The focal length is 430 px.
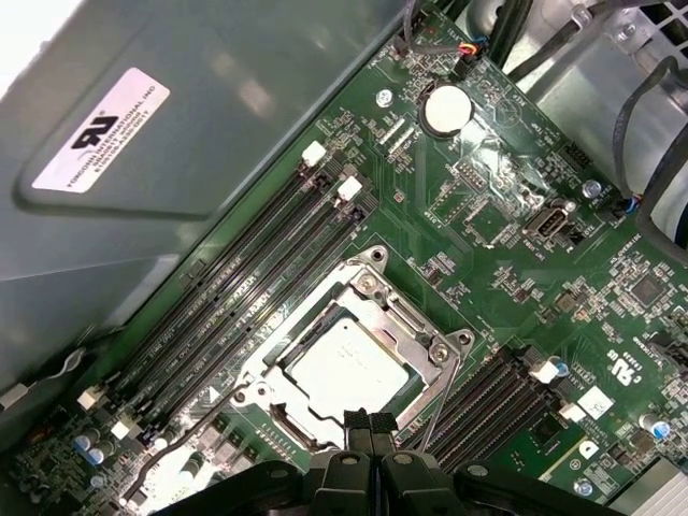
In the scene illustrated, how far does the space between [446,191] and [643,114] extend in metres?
0.102

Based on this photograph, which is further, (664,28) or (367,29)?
(664,28)

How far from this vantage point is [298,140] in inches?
7.51

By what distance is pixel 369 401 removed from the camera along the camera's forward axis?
0.638 feet

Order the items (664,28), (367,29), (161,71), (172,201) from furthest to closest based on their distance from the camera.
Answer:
(664,28) → (367,29) → (172,201) → (161,71)

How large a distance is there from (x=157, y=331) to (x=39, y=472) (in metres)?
0.098

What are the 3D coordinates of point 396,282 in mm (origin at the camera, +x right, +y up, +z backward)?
(24, -8, -196)

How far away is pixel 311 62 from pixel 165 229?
0.079 metres

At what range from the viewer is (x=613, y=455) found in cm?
20.0

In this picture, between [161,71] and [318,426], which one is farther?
[318,426]

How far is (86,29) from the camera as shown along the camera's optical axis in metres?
0.062

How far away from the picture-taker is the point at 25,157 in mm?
72

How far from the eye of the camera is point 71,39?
0.202 ft

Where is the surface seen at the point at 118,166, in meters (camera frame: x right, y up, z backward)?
(-0.052, 0.023, -0.097)

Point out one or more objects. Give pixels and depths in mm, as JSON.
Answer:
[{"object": "green board", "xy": [473, 284], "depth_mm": 195}]

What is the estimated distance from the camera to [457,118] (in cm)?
18.3

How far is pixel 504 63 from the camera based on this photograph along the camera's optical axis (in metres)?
0.197

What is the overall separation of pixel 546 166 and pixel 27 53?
0.188m
